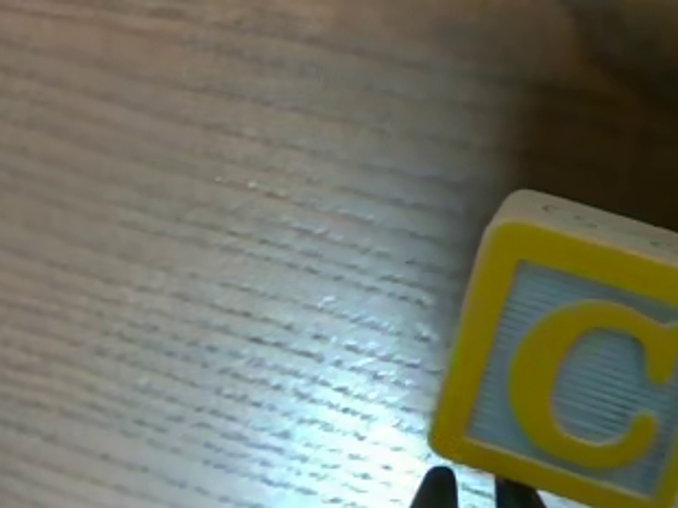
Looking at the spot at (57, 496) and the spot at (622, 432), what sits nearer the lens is the spot at (622, 432).
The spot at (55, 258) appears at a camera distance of 12.9 cm.
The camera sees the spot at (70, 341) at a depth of 13.2 cm.
